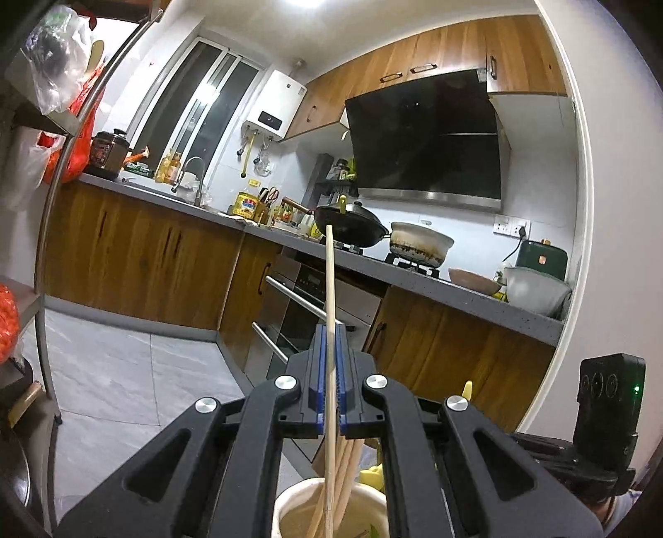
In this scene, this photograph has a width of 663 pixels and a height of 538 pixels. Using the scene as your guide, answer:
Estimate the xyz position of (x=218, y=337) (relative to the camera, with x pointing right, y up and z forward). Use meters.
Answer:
(-0.688, -0.416, 1.462)

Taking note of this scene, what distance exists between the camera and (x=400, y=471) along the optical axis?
44 mm

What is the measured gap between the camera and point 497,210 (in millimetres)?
918

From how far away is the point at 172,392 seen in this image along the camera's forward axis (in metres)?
0.88

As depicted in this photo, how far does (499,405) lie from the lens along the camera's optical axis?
354 millimetres

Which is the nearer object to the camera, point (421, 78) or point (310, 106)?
point (421, 78)

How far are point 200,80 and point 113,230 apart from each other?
57.51 inches

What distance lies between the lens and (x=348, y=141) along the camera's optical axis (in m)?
1.55

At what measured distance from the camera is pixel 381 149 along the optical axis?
1252 millimetres

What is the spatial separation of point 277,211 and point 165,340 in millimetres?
1145

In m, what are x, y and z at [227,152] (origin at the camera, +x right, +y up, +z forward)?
(-0.787, 0.930, 1.726)

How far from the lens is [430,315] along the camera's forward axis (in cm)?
52.5

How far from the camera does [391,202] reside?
4.633 feet

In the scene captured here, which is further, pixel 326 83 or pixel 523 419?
pixel 326 83

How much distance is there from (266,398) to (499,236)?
113.9 cm

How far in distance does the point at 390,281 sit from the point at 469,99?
0.87 metres

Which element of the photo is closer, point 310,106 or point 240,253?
point 240,253

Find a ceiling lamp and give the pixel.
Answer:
(306,4)
